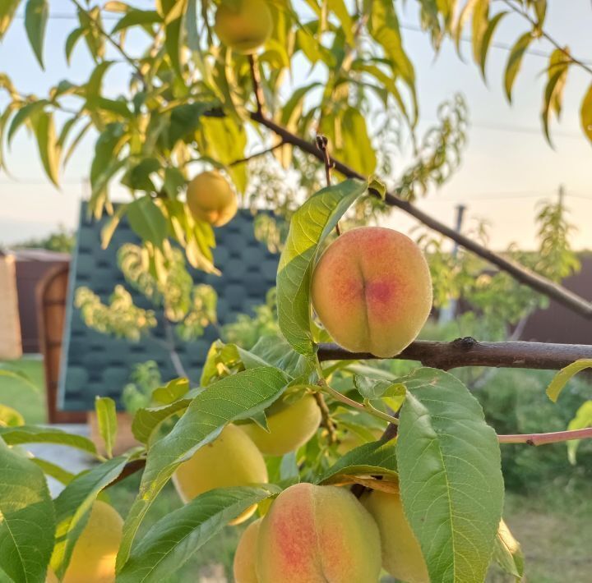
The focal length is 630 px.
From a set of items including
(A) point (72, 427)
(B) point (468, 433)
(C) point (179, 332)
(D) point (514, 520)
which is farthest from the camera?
(A) point (72, 427)

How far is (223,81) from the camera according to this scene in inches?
31.6

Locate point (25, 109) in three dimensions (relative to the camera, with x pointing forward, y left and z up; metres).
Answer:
(0.84, 0.36, 0.24)

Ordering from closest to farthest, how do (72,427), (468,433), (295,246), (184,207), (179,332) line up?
(468,433)
(295,246)
(184,207)
(179,332)
(72,427)

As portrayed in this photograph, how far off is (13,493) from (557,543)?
233 centimetres

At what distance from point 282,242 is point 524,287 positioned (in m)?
1.22

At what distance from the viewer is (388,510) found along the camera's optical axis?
31cm

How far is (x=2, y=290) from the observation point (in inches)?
306

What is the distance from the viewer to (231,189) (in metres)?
0.96

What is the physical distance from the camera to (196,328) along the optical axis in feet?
8.78

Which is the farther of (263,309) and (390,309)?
(263,309)

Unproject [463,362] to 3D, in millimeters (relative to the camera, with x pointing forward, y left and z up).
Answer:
(324, -86, -37)

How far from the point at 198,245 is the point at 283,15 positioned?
372 mm

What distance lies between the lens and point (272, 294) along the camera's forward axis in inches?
92.2

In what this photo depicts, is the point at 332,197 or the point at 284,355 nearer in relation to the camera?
the point at 332,197

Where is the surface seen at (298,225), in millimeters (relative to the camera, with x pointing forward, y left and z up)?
(300, -1, 32)

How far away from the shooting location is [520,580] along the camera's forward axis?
0.31 metres

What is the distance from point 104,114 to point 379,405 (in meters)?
0.72

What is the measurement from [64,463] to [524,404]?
235cm

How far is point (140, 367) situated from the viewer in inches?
118

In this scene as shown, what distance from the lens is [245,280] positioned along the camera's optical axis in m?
3.33

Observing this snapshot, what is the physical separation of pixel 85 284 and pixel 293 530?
10.0 feet
